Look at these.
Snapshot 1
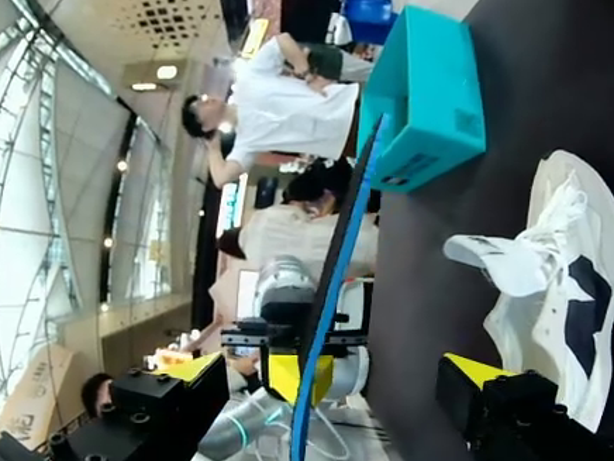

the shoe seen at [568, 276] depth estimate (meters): 0.160
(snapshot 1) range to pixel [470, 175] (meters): 0.446
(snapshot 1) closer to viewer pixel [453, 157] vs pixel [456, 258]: pixel [456, 258]
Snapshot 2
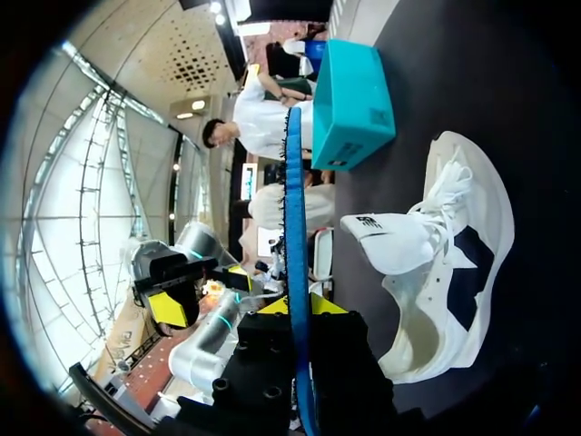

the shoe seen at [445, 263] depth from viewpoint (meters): 0.124
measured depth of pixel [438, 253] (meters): 0.129
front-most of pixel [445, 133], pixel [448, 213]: pixel [448, 213]
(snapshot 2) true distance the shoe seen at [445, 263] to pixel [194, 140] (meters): 7.240
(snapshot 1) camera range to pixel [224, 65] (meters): 5.869
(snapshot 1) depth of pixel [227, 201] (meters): 6.801
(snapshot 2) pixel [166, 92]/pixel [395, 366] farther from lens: pixel [166, 92]
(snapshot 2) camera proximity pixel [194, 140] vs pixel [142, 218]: pixel [142, 218]
